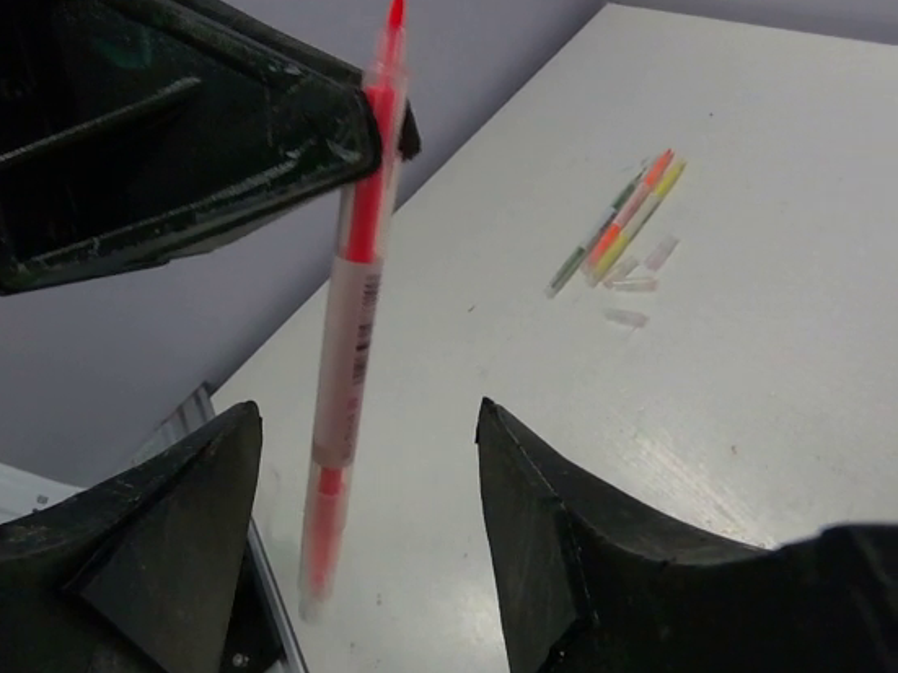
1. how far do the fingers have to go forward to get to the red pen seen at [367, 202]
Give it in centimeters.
Still 1.2 centimeters.
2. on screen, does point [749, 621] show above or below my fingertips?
In the shot, point [749, 621] is below the fingertips.
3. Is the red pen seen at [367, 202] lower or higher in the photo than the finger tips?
In the photo, the red pen seen at [367, 202] appears higher than the finger tips.
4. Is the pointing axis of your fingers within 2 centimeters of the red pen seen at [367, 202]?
No.
